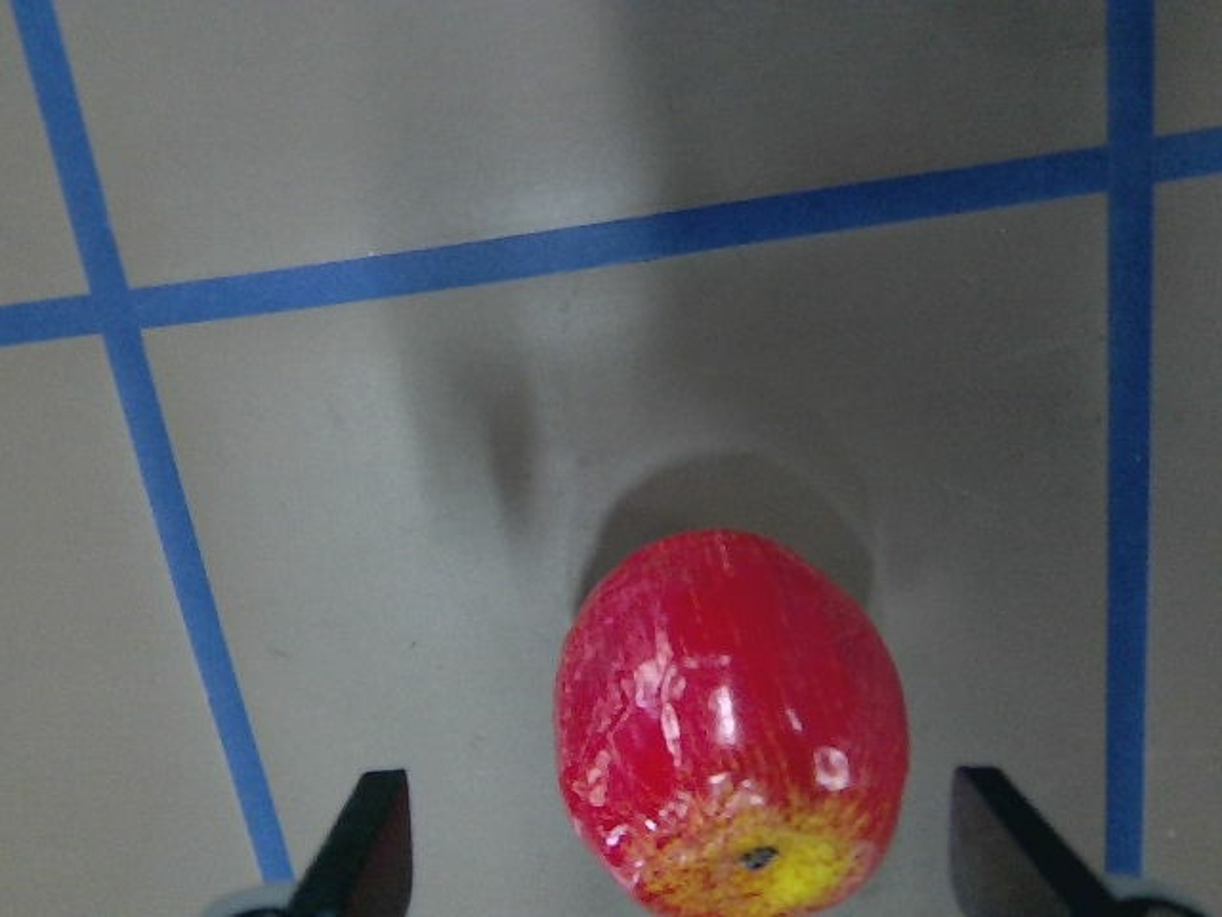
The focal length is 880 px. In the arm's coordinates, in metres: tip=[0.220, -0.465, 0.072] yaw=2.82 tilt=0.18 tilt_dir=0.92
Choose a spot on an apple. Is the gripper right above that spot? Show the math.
Apple: pixel (732, 721)
Where the gripper would land: (683, 748)
Gap right in the picture ≈ 0.010 m
Gap up in the picture ≈ 0.005 m
Picture right, in the arm's axes = (cos(yaw), sin(yaw)) = (cos(2.82), sin(2.82)) = (-0.949, 0.316)
Picture up, in the arm's axes = (-sin(yaw), cos(yaw)) = (-0.316, -0.949)
Move = gap right * picture right + gap up * picture up = 0.010 * (-0.949, 0.316) + 0.005 * (-0.316, -0.949) = (-0.011, -0.002) m
Goal = tip + move = (0.220, -0.465) + (-0.011, -0.002) = (0.209, -0.467) m
Length of the move = sqrt((-0.011)^2 + (-0.002)^2) = 0.011 m
Lined up (within 0.02 m)? 0.011 < 0.02, so yes
